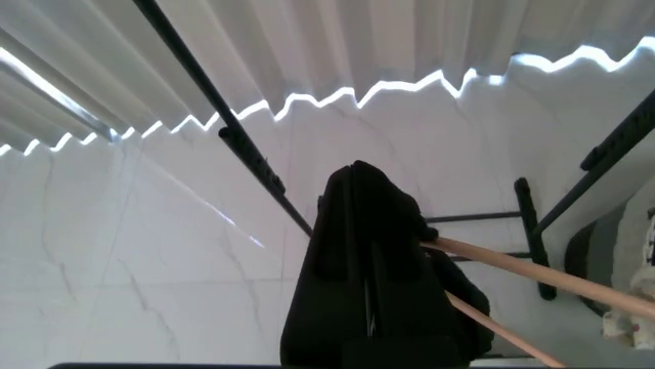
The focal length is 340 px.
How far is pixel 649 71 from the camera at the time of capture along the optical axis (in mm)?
1240

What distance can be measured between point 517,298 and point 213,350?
3.334 feet

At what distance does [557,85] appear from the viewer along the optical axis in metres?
1.302

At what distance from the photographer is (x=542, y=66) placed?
1345 millimetres

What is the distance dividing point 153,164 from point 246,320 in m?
0.874

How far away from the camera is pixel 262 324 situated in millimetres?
1157

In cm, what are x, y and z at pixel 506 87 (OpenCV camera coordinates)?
(75.2, -40.6, 134.6)

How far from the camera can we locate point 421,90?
1430 millimetres

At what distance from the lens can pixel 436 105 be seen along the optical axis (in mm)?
1387

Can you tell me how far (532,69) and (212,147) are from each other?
141.6 centimetres

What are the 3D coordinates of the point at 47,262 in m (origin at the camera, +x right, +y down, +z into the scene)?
(-1.193, 0.330, 1.443)

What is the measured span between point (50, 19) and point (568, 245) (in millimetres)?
1838

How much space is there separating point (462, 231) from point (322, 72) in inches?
33.35

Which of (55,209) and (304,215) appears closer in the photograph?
(304,215)

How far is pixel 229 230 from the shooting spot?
134.6cm

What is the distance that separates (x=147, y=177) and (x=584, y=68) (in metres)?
1.916

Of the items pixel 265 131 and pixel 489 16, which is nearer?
pixel 489 16

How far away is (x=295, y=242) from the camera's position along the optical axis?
1268 mm

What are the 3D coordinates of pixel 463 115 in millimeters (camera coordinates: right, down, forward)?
(572, -290, 1343)

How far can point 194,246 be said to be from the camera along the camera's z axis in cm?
134.5

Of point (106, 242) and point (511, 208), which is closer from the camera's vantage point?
point (511, 208)
